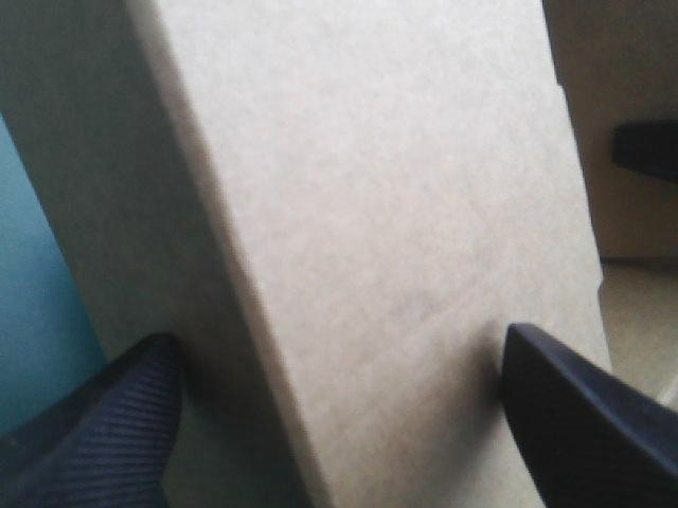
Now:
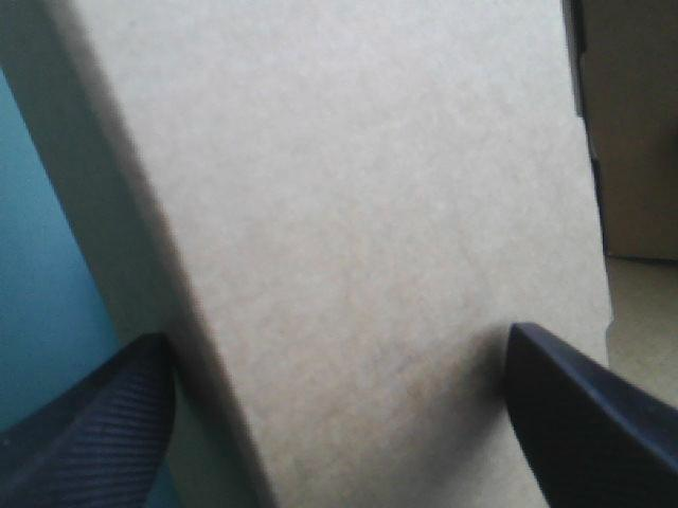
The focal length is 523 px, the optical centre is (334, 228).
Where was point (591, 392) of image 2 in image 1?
on the gripper
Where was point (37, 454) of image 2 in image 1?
on the gripper
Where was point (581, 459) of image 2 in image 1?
on the gripper
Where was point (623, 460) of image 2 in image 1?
on the gripper
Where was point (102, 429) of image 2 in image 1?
on the gripper
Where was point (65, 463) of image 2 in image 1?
on the gripper
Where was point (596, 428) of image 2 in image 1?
on the gripper
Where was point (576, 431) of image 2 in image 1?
on the gripper
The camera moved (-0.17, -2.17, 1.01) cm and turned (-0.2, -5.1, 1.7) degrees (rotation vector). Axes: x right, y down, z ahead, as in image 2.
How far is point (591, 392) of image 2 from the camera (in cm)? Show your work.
Match in image 1: it moves with the camera, so can't triangulate
Depth: about 8.6 cm
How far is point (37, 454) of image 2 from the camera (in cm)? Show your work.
Match in image 1: it moves with the camera, so can't triangulate
Depth: about 7.3 cm
